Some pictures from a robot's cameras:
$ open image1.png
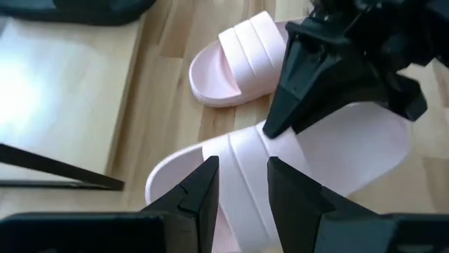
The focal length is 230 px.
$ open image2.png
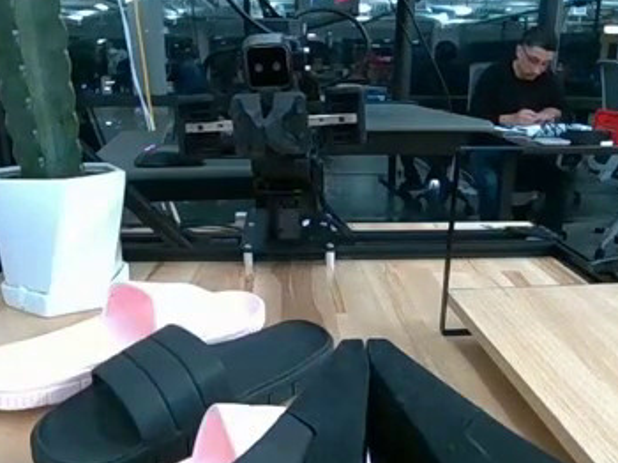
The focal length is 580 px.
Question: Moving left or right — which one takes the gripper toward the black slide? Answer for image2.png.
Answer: left

